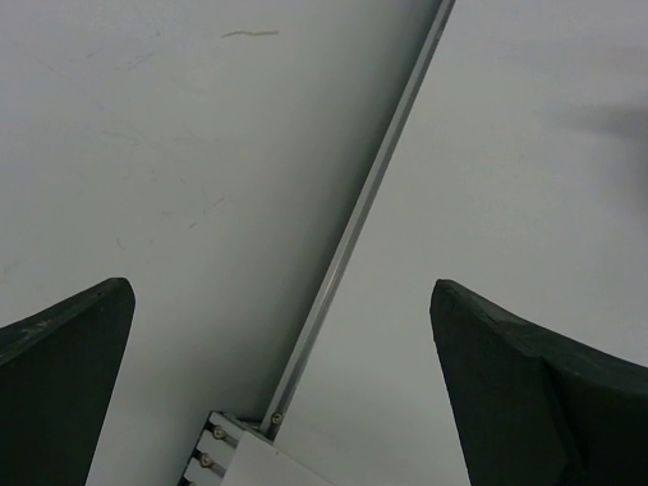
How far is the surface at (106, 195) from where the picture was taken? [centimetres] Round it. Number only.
37
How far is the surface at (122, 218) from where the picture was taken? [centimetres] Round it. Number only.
39
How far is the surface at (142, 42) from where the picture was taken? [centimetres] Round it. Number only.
36
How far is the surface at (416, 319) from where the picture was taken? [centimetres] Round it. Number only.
47
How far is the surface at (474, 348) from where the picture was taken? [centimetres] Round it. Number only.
11
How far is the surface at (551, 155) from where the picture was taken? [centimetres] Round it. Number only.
46
